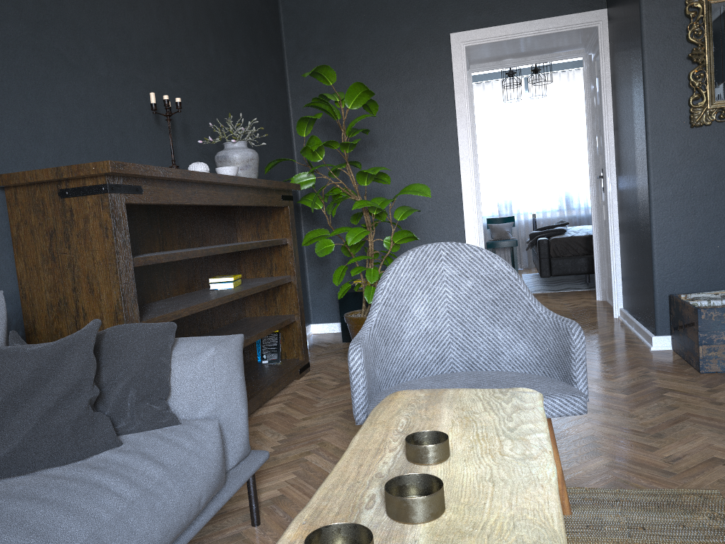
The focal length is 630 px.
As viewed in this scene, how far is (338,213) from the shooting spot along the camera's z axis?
5215 millimetres

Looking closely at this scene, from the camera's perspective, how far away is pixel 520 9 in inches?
186

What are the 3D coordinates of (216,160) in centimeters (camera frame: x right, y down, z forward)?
(-80, -67, 345)

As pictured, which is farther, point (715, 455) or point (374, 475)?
point (715, 455)

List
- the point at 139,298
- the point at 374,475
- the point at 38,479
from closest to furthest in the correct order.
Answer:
1. the point at 374,475
2. the point at 38,479
3. the point at 139,298

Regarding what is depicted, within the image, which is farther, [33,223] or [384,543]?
[33,223]

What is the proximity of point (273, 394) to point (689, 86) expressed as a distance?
2862 mm

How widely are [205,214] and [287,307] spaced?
77 centimetres

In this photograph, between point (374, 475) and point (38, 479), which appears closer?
point (374, 475)

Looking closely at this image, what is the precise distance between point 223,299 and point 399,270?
1260mm

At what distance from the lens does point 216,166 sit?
3.48 meters

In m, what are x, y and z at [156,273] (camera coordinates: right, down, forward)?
(-0.99, -0.04, 3.02)

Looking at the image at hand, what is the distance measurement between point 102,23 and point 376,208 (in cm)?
189

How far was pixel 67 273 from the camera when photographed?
7.06 feet

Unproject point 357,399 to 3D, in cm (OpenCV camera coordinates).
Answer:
(-1, 32, 168)

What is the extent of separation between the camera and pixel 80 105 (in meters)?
2.63

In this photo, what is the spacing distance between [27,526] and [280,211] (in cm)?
286

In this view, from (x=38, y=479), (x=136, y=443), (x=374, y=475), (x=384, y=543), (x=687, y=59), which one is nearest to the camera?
(x=384, y=543)

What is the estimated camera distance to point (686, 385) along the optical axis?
2944 mm

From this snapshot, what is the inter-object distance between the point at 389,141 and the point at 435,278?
329 centimetres

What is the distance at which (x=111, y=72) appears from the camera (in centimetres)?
285

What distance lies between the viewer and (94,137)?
8.87 feet

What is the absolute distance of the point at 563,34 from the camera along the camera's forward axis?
4.97 m
